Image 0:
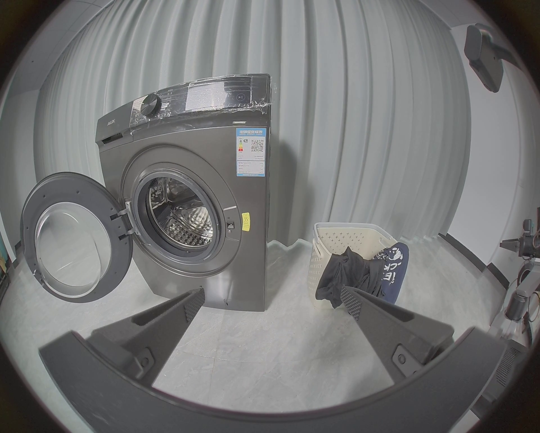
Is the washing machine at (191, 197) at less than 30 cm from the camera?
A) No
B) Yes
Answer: A
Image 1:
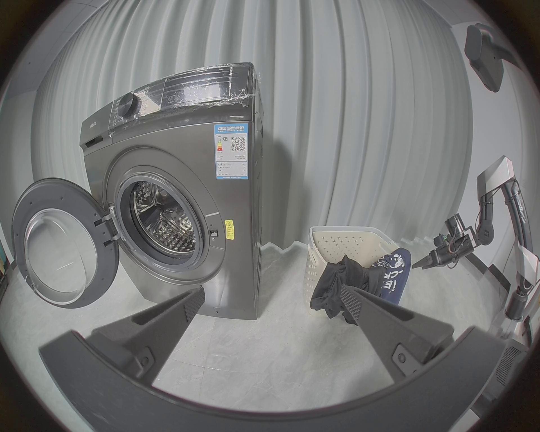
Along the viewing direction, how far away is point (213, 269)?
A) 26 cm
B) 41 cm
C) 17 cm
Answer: B
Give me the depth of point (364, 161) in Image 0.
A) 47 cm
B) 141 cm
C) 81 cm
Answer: C
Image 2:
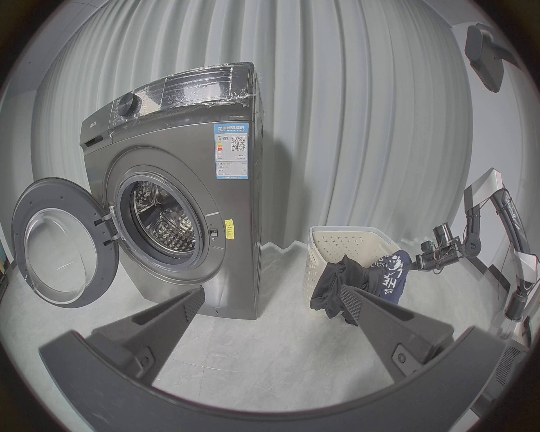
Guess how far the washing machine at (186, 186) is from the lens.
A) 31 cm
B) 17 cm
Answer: A
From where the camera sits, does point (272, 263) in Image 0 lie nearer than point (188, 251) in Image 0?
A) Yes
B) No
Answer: B
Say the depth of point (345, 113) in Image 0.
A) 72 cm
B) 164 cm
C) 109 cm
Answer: A
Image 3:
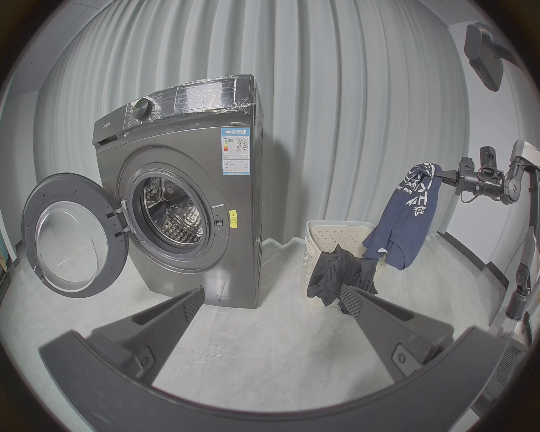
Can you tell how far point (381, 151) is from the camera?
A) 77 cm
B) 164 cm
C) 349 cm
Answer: A
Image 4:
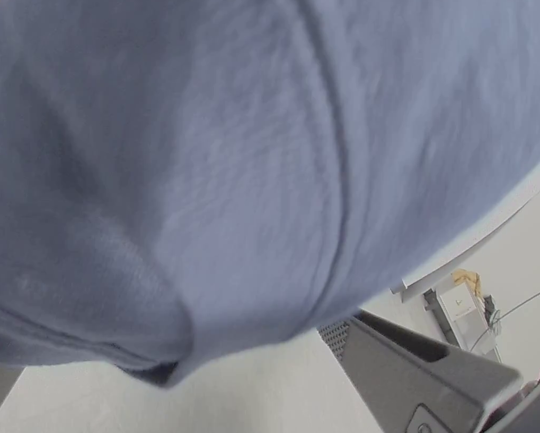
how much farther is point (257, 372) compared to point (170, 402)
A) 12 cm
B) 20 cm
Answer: B
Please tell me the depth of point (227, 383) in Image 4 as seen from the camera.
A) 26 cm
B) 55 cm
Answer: B
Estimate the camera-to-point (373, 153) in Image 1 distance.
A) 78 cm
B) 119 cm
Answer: A
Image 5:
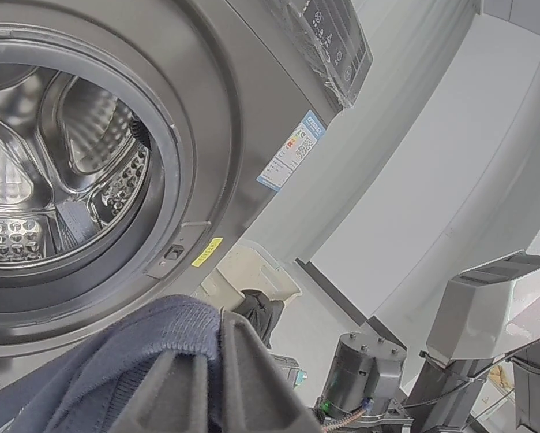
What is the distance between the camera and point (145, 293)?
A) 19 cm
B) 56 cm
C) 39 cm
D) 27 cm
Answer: C
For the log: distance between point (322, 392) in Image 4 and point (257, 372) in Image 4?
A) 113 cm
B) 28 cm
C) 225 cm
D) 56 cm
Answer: B
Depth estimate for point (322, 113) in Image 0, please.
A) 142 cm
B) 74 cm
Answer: B
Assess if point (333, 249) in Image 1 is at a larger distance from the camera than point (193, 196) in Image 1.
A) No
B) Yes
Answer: B
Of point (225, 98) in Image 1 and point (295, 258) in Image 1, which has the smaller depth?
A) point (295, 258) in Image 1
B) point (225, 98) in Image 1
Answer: B
